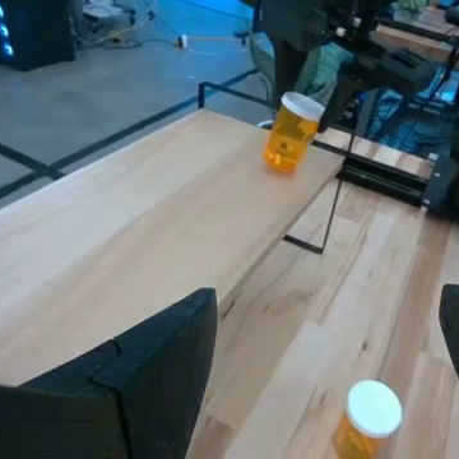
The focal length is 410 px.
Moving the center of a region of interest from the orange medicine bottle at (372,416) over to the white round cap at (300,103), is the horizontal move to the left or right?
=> left
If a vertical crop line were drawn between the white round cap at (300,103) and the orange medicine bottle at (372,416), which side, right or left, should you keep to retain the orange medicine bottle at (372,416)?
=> right
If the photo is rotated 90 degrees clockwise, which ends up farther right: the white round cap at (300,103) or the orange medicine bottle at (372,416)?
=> the white round cap
